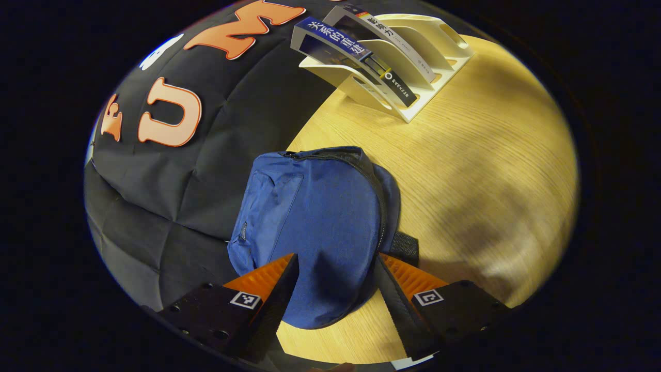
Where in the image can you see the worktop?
[480,186]

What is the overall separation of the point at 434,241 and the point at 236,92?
0.690 m

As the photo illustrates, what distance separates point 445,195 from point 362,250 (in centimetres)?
11.7

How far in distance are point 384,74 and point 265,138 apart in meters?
0.561

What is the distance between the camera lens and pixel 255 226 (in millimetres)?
310

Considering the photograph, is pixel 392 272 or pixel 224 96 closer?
pixel 392 272

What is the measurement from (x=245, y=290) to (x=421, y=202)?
0.648 feet

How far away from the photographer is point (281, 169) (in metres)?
0.332

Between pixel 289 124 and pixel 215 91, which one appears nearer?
pixel 215 91

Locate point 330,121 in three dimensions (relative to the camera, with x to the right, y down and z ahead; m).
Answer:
(0.004, -0.233, 0.470)

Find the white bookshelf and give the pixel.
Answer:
(444, 67)

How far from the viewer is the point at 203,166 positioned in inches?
21.87

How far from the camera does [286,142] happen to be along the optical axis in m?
0.681

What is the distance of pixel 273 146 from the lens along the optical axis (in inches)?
26.39

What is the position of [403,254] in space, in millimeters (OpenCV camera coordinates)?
(82, 83, 156)

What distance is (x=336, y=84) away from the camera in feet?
1.047

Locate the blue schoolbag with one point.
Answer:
(314, 232)

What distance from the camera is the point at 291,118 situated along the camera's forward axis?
1.990ft

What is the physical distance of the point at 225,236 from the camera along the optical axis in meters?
0.675

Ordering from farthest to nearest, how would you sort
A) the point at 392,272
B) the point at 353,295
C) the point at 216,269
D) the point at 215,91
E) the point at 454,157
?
the point at 216,269, the point at 215,91, the point at 454,157, the point at 353,295, the point at 392,272
